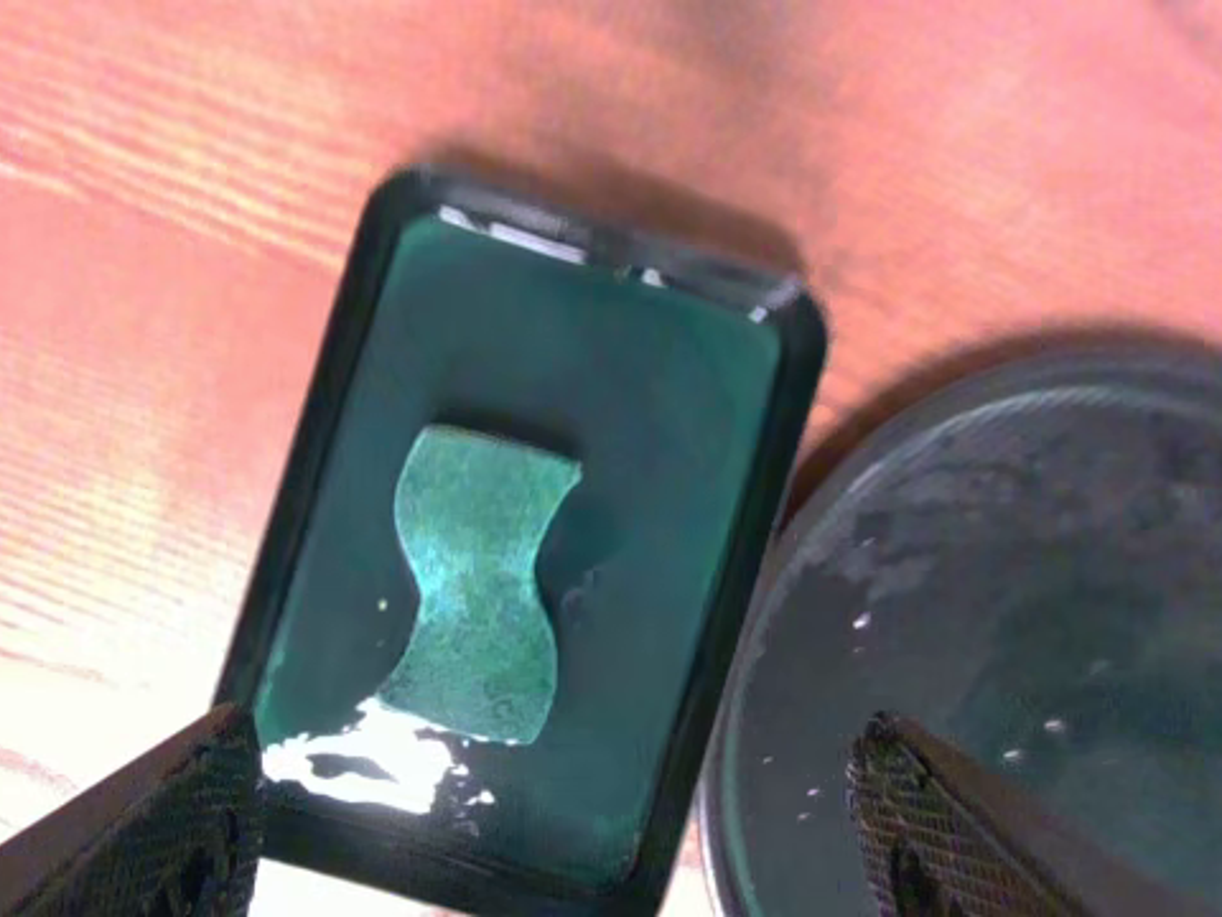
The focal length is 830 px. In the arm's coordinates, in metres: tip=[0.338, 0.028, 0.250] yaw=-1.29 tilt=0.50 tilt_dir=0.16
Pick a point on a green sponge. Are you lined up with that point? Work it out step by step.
Green sponge: at (482, 487)
Going straight down, the gripper lands at: (516, 567)
Gap right in the picture ≈ -0.014 m
Gap up in the picture ≈ 0.031 m
Picture right, in the arm's axes = (cos(yaw), sin(yaw)) = (cos(-1.29), sin(-1.29)) = (0.277, -0.961)
Picture up, in the arm's axes = (-sin(yaw), cos(yaw)) = (0.961, 0.277)
Move = gap right × picture right + gap up × picture up = -0.014 × (0.277, -0.961) + 0.031 × (0.961, 0.277) = (0.026, 0.022) m
New position = tip + move = (0.338, 0.028) + (0.026, 0.022) = (0.364, 0.050) m
Length of the move = √(0.026² + 0.022²) = 0.034 m
Lined up (within 0.02 m)? 0.034 ≥ 0.02, so no
